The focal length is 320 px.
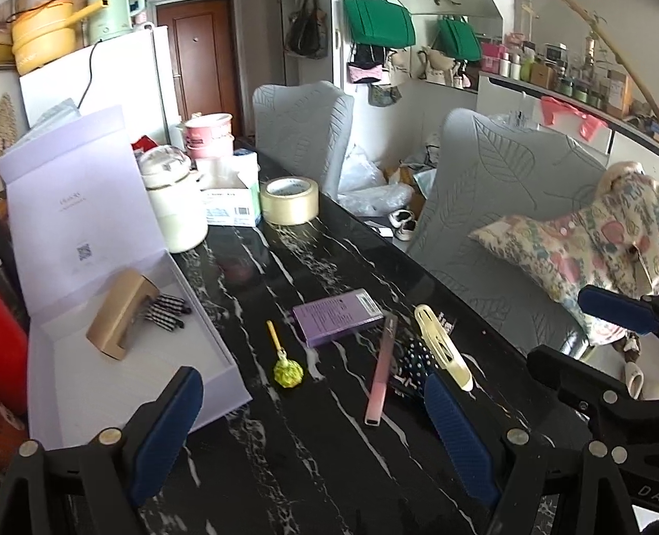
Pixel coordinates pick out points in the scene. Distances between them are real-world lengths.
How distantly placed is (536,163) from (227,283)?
0.54m

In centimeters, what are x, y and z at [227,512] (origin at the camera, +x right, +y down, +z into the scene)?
(-7.9, 19.8, 19.0)

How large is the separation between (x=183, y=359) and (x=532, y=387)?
38.7cm

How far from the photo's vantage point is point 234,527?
0.18 m

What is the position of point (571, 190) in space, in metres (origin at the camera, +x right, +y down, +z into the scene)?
(0.393, -0.130, 0.396)

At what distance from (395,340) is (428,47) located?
2445 millimetres

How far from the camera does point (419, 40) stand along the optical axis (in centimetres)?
184.3

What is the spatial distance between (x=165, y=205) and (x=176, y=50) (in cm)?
367.5

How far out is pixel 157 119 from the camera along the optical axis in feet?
2.77

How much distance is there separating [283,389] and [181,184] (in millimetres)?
319

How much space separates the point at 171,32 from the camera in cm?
255.1

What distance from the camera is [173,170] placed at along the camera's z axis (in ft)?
1.29

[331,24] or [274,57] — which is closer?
[331,24]

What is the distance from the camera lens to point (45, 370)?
0.25 metres

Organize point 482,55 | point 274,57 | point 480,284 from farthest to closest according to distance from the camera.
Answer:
point 274,57, point 482,55, point 480,284

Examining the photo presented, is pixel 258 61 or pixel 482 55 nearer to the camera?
pixel 482 55

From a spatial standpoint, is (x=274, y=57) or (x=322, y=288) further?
(x=274, y=57)

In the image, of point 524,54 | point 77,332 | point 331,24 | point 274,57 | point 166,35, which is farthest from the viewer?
point 274,57

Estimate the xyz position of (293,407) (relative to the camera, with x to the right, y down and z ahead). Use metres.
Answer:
(-0.032, 0.131, 0.276)

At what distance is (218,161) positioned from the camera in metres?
0.50

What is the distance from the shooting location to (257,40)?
2633mm

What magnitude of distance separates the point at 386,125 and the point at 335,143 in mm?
1735

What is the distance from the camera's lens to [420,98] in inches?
81.86
